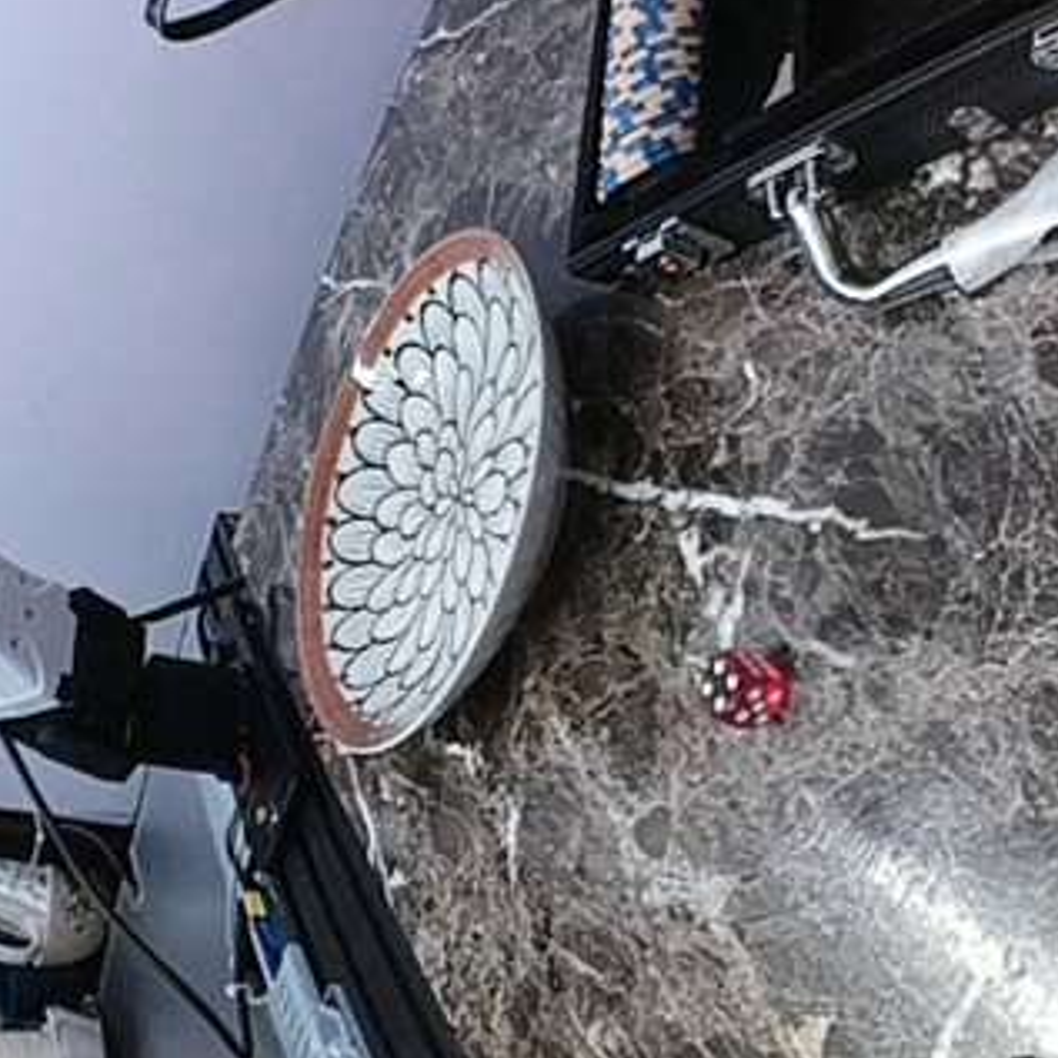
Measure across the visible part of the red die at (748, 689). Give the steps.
Physical size ≈ 2.2 cm
Endpoints: (702, 689), (789, 689)
Apparent size = 789 − 702 = 87 px
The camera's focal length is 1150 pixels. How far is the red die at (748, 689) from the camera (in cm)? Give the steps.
Distance from the camera = focal length × physical size ÷ apparent size = 1150 × 2.2 ÷ 87 = 29.1 cm
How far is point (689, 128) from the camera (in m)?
0.34
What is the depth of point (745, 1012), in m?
0.28
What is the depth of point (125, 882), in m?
0.83
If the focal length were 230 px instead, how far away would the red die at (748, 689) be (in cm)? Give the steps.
Distance from the camera = focal length × physical size ÷ apparent size = 230 × 2.2 ÷ 87 = 5.8 cm
